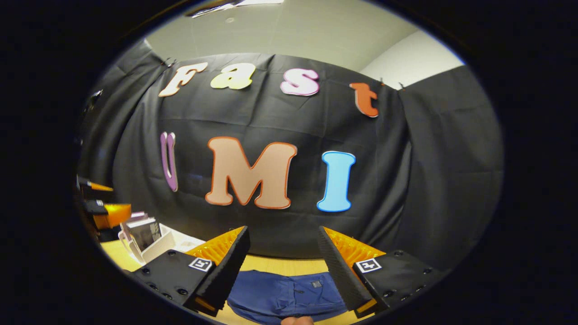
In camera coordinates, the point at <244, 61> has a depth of 0.569 m.
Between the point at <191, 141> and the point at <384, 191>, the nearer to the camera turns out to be the point at <191, 141>.
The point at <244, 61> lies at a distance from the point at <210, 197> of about 0.816 m.
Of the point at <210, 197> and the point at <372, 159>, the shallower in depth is the point at <210, 197>.
